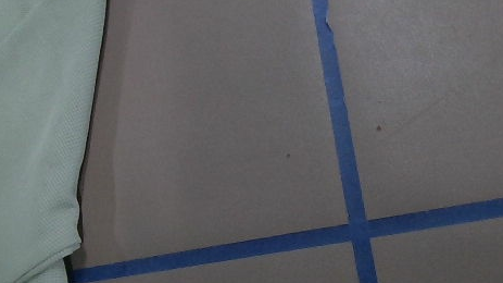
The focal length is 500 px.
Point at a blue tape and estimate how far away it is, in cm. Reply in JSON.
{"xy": [332, 234], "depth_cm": 28.6}
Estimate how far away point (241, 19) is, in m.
0.333
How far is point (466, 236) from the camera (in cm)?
26.7
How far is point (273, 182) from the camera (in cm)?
30.2
